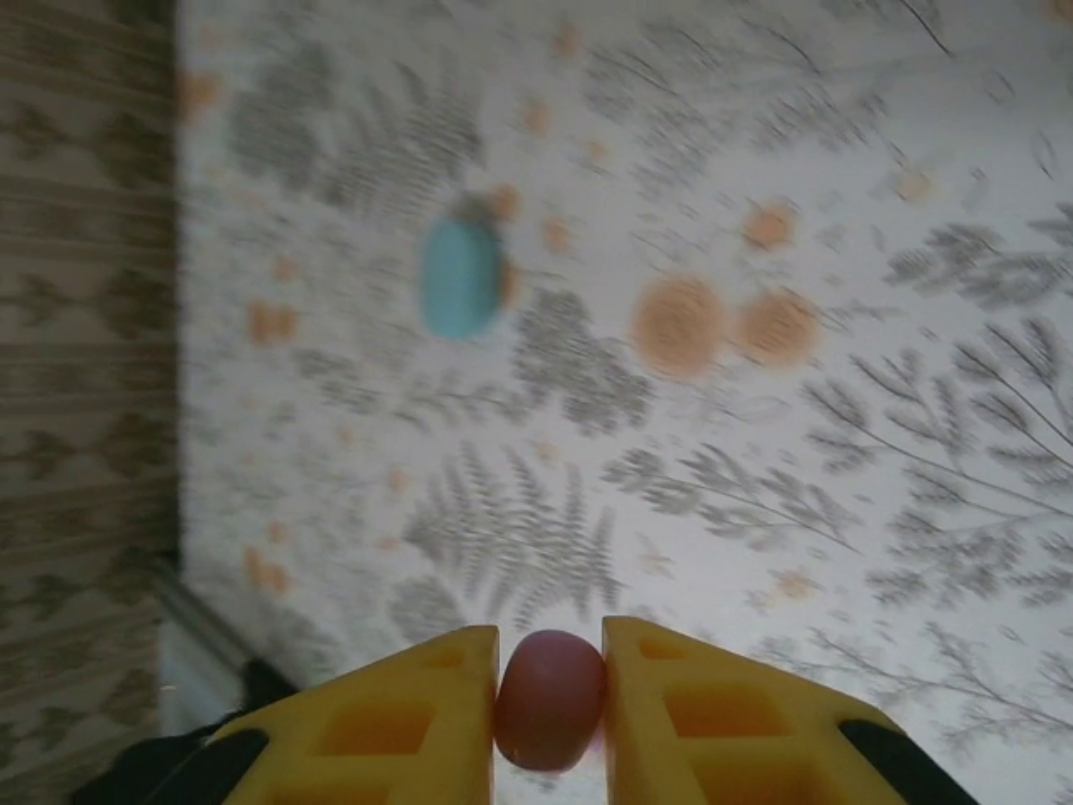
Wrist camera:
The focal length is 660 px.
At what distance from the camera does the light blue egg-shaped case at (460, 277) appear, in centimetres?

31.9 cm

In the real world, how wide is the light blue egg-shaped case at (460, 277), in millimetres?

42 mm

